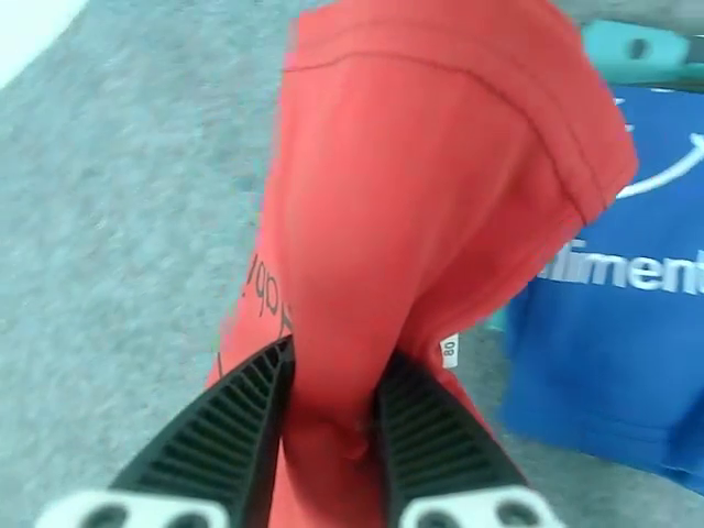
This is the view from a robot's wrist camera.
Q1. At what distance from the camera does pixel (92, 227) appear? Report lengths in cm.
A1. 32.8 cm

Q2. Depth-wise, which is further back, the blue shirt at (615, 330) or pixel (90, 118)?
A2. pixel (90, 118)

Q3. Is pixel (68, 55) farther from the camera than pixel (651, 239)?
A3. yes

